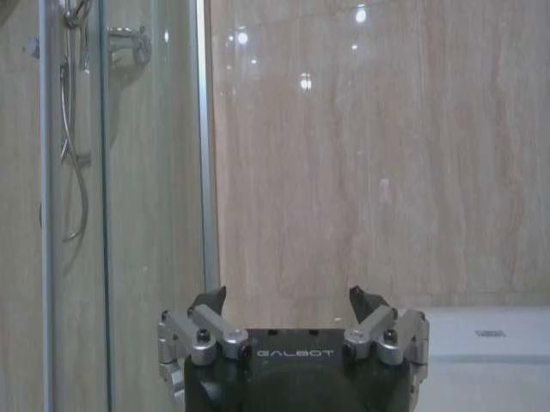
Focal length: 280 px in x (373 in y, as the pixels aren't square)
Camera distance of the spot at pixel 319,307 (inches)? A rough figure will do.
30
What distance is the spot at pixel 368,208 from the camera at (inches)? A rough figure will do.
29
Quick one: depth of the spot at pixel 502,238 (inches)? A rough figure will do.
27
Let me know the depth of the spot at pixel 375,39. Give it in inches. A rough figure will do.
30
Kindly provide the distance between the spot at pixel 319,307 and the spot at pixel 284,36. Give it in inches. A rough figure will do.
24
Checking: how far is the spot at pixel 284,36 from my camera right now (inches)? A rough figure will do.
32
